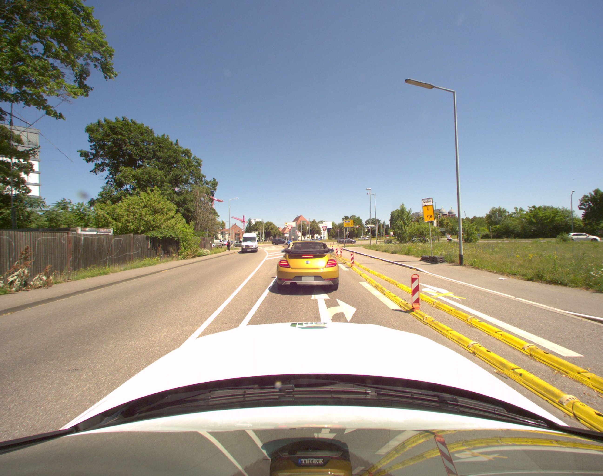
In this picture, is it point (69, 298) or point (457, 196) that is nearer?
point (69, 298)

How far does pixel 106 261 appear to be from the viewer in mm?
11810

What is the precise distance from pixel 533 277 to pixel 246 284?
9422 millimetres

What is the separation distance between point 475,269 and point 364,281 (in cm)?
539

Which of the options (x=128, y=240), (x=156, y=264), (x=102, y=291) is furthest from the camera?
(x=156, y=264)

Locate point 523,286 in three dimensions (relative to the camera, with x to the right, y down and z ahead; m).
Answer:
(6.28, 1.44, 6.51)

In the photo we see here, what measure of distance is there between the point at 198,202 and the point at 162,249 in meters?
12.2

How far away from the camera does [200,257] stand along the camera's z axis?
68.3 feet

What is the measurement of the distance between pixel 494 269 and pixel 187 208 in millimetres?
27626

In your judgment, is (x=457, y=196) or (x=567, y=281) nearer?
(x=567, y=281)

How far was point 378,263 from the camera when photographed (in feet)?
44.2

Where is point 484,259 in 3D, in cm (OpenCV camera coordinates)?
(945, 117, 1191)

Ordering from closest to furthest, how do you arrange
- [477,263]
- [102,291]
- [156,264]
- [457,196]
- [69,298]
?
[69,298] < [102,291] < [477,263] < [457,196] < [156,264]

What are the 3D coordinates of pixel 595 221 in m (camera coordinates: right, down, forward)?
(61.60, -3.10, 48.02)

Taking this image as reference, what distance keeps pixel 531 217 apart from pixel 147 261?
72760mm

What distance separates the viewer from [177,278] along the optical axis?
10.0 m

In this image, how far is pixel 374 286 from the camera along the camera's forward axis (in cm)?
704

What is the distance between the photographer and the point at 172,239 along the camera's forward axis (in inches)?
749

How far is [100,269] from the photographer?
36.7 feet

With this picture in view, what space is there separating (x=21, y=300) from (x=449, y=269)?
48.3 ft

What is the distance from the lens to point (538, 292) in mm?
5884

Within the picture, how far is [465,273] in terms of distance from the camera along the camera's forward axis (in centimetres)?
889

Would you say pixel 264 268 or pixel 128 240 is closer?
pixel 264 268
